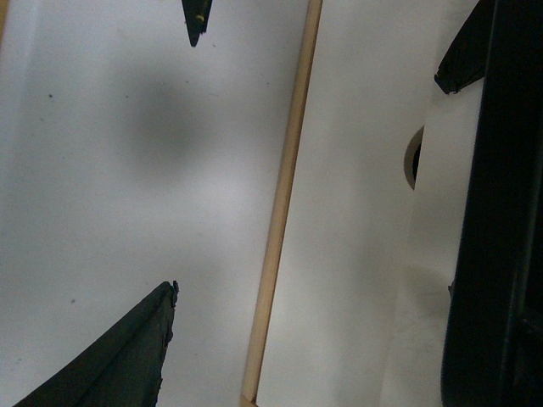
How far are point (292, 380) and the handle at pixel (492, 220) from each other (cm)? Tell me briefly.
Approximately 18.0 cm.
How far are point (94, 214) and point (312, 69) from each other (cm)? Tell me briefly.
Approximately 17.4 cm.
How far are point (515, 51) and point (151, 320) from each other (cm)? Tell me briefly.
Approximately 9.9 cm.
